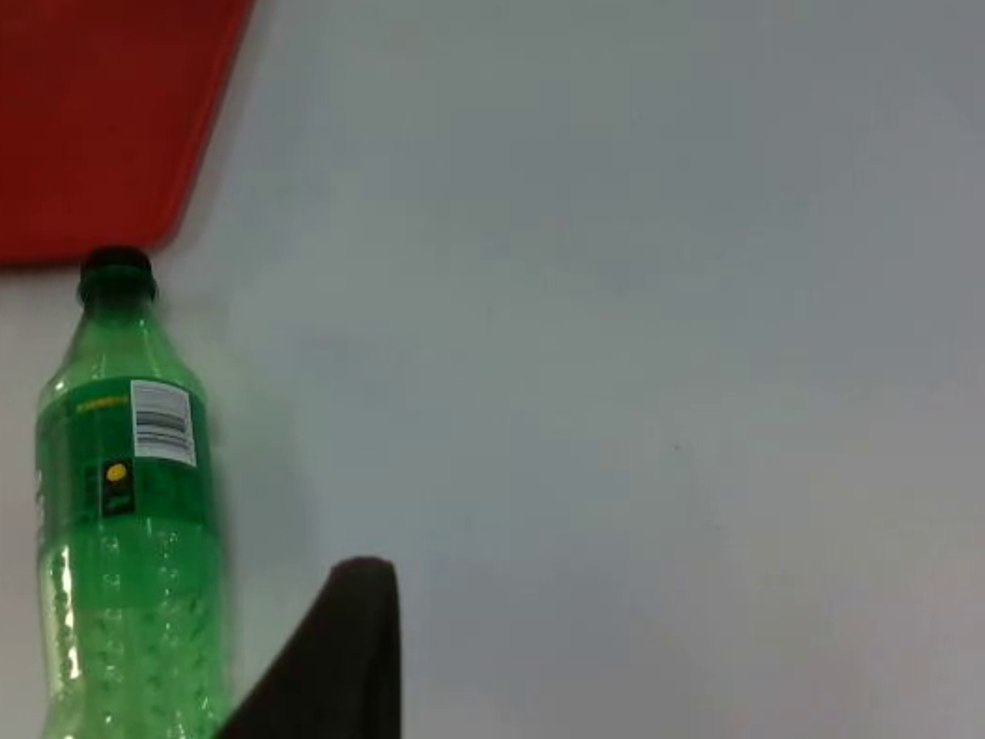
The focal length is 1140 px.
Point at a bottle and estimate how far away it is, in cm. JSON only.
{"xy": [128, 519], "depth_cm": 37.3}
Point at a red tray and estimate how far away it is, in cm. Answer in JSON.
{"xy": [42, 70], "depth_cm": 60.3}
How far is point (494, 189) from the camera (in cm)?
54.8
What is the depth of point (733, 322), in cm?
49.5
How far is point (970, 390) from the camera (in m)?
0.471
